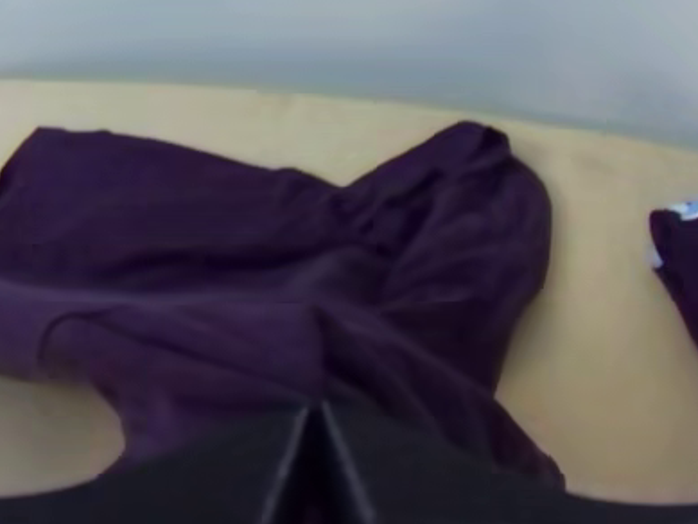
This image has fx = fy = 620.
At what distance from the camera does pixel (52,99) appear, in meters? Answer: About 0.639 m.
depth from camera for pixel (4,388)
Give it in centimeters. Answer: 44.2 cm, roughly.
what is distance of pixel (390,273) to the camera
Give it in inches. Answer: I'd say 17.2 in.
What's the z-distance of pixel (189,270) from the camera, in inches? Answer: The camera is 18.4 in from pixel (189,270).
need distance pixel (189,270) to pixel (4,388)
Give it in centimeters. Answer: Around 18.8 cm, point to point.
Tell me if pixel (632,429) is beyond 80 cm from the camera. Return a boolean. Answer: False
